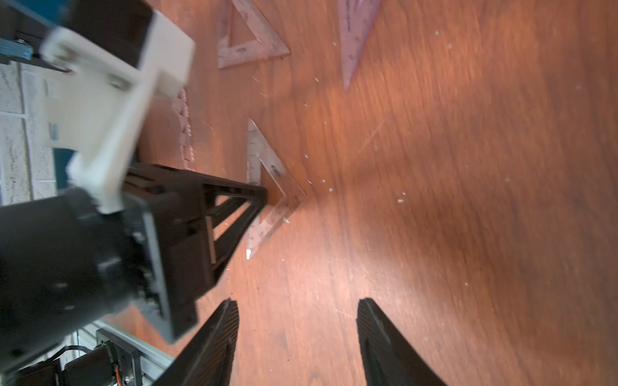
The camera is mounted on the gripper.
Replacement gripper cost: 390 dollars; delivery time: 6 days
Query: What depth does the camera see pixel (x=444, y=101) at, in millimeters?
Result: From where the picture was taken, pixel (x=444, y=101) is about 110 millimetres away.
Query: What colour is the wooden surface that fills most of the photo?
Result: The wooden surface is reddish-brown.
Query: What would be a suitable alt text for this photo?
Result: A robot arm with a black gripper reaches over a wooden tabletop with see-through set squares lying on it.
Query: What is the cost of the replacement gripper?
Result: The replacement gripper costs 390 dollars.
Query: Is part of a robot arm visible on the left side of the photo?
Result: Yes, it is.
